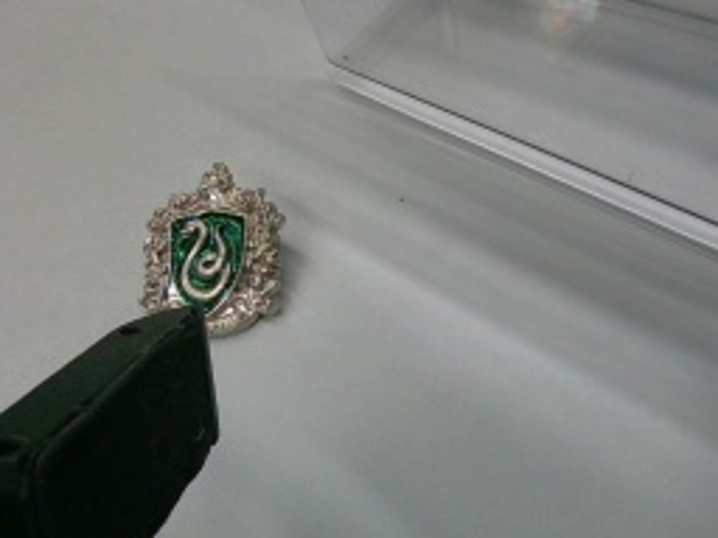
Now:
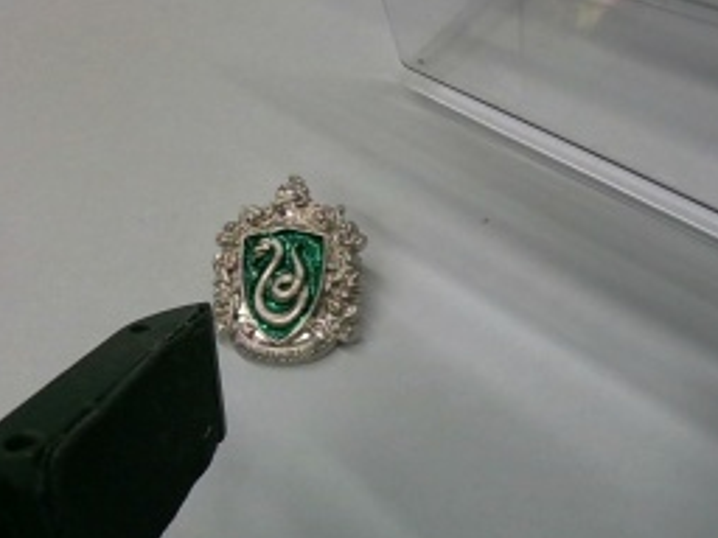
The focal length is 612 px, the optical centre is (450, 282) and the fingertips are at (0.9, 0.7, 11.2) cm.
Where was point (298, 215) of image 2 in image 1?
[221, 199]
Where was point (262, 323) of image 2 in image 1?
[188, 300]
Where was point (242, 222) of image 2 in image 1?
[170, 208]
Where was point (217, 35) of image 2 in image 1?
[161, 43]
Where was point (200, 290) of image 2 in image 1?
[136, 274]
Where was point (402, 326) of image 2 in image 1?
[322, 299]
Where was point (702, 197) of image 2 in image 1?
[598, 167]
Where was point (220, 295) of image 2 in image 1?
[150, 276]
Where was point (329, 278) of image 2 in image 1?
[250, 255]
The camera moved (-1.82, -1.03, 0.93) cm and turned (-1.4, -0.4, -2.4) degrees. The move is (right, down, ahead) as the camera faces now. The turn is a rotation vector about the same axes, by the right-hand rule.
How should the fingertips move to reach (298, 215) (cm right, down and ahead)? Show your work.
Same point in image 1: (221, 199)
Lens distortion: small
Without the rotation = (221, 199) rotated by (1.4, 0.4, 2.4) degrees = (229, 174)
Parallax in x = 229 - 298 = -69 px
Pixels from centre = 229 - 450 = -221 px
Depth = (focal length * move right - pixels from centre * move ahead) / parallax = (612 * (-1.82) - (-221) * 0.93) / (-69) = (-1113.84 - (-205.53)) / (-69) = -908.31 / (-69) = 13.2 cm
Right of the camera = (x - centre x) * depth / focal length = (298 - 450) * 13.2 / 612 = -3.3 cm
Down from the camera = (y - centre y) * depth / focal length = (215 - 282) * 13.2 / 612 = -1.4 cm
Offset = (right, down, depth) - fingertips = (-3.3, -1.4, 13.2) - (0.9, 0.7, 11.2) = (-4.2, -2.1, 2.0) cm
If I closed now, would that point be between the fingertips? no
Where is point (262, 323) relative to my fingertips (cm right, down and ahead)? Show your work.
Same point in image 1: (188, 300)
Lens distortion: small
Without the rotation = (188, 300) rotated by (1.4, 0.4, 2.4) degrees = (193, 274)
Parallax in x = 193 - 262 = -69 px
Pixels from centre = 193 - 450 = -257 px
Depth = (focal length * move right - pixels from centre * move ahead) / parallax = (612 * (-1.82) - (-257) * 0.93) / (-69) = (-1113.84 - (-239.01)) / (-69) = -874.83 / (-69) = 12.7 cm
Right of the camera = (x - centre x) * depth / focal length = (262 - 450) * 12.7 / 612 = -3.9 cm
Down from the camera = (y - centre y) * depth / focal length = (323 - 282) * 12.7 / 612 = 0.9 cm
Offset = (right, down, depth) - fingertips = (-3.9, 0.9, 12.7) - (0.9, 0.7, 11.2) = (-4.8, 0.2, 1.5) cm
If I closed now, would that point be between the fingertips? maybe
